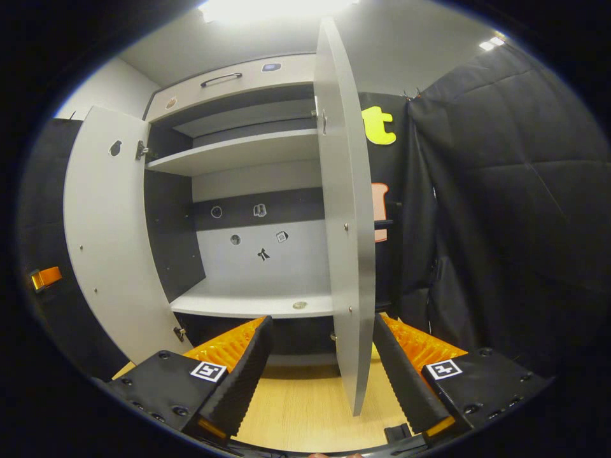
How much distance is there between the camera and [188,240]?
2.121 feet

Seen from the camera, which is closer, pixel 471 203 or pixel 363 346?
pixel 363 346

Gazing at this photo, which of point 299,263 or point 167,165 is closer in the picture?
point 167,165

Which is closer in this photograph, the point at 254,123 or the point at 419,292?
the point at 254,123

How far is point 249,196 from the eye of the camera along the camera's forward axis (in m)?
0.675

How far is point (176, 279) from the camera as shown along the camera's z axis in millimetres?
550

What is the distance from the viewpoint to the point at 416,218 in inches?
34.86

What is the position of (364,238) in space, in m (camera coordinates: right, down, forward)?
(0.045, 0.009, 0.154)

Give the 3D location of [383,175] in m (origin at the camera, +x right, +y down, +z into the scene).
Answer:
(0.363, -0.291, 0.890)

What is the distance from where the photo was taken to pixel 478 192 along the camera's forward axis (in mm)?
550

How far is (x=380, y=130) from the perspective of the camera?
0.875 m

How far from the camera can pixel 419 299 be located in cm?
87.8

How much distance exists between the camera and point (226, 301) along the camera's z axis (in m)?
0.521

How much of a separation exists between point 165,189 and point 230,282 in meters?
0.426

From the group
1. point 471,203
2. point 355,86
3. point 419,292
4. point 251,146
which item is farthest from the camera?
point 419,292

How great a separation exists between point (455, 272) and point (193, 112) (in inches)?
48.47

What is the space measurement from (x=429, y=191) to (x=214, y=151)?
91.8 centimetres

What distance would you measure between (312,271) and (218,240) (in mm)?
358

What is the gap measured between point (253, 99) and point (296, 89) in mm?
117

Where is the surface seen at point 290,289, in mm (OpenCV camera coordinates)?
(-47, 204, 592)

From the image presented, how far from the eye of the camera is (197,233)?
2.292ft

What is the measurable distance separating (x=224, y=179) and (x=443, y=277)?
1064 mm

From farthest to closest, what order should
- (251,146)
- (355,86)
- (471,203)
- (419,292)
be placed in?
1. (419,292)
2. (471,203)
3. (251,146)
4. (355,86)
